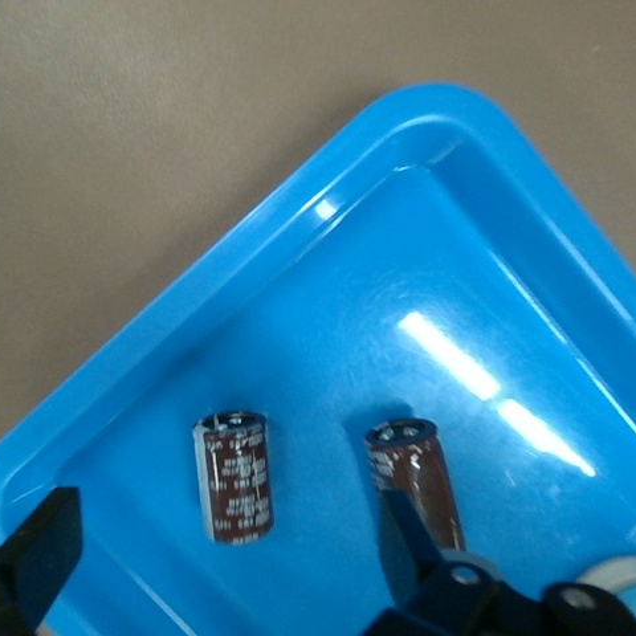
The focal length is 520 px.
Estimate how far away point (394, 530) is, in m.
0.132
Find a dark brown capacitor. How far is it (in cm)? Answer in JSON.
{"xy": [229, 440], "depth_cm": 19.7}
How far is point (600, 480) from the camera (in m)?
0.224
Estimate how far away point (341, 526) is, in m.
0.229
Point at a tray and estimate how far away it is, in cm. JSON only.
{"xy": [422, 274], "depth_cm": 21.5}
